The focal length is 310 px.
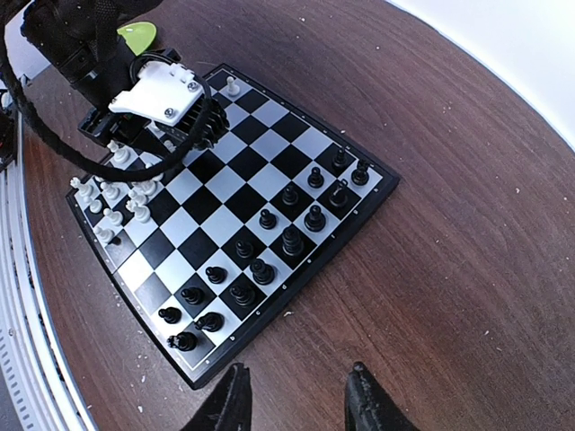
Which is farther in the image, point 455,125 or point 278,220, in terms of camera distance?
point 455,125

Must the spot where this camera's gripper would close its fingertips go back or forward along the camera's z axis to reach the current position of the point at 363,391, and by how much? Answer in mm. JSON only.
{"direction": "back", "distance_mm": 21}

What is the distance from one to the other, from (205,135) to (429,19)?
0.479 m

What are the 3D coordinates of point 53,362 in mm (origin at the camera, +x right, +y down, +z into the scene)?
(-276, 172, 248)

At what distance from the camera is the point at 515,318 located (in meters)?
0.241

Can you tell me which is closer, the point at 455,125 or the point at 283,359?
the point at 283,359

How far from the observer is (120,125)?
21.0 cm

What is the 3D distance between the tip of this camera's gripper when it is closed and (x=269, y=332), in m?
0.176

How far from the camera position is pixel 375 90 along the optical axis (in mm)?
362

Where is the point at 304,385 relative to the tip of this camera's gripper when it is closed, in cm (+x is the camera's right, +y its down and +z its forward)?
(0.9, 9.6, 14.6)

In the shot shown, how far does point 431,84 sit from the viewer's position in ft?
1.192

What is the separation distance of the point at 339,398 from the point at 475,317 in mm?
150

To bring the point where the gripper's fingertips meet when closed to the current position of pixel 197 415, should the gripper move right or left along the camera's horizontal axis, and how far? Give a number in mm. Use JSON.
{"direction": "left", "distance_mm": 25}

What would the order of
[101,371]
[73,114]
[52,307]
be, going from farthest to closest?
1. [73,114]
2. [52,307]
3. [101,371]

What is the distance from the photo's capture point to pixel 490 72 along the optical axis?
0.375 metres

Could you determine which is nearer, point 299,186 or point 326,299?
point 326,299

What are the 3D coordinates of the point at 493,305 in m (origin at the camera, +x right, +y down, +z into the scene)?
(0.201, 0.092, 0.249)

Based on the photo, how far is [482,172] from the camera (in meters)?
0.307

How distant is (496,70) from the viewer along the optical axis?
0.377 metres

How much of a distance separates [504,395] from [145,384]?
1.156 ft

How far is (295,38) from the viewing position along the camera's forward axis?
1.362 feet

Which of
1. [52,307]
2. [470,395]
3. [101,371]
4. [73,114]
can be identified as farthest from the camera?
[73,114]

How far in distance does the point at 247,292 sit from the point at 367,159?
0.176 m

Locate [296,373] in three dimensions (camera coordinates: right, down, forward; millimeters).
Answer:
(4, 140, 243)

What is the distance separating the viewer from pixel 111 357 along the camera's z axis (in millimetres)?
252

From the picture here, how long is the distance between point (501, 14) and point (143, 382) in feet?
2.148

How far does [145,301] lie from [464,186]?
352 millimetres
